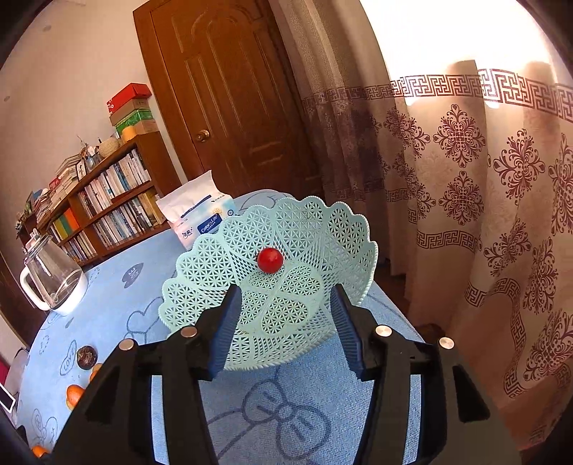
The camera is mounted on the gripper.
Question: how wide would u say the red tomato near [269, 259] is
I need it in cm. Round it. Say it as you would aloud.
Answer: three centimetres

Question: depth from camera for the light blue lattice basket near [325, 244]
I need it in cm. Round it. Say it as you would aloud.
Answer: twenty-four centimetres

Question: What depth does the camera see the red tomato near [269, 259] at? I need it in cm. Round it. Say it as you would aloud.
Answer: twenty-five centimetres

